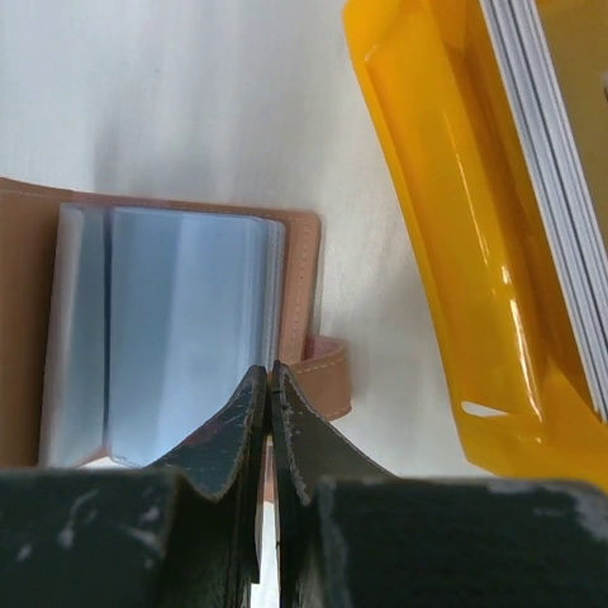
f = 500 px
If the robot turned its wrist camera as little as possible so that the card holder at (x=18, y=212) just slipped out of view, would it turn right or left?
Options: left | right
right
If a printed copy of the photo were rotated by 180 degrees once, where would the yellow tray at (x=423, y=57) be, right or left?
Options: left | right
left
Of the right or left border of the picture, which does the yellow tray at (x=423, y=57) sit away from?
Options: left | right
left
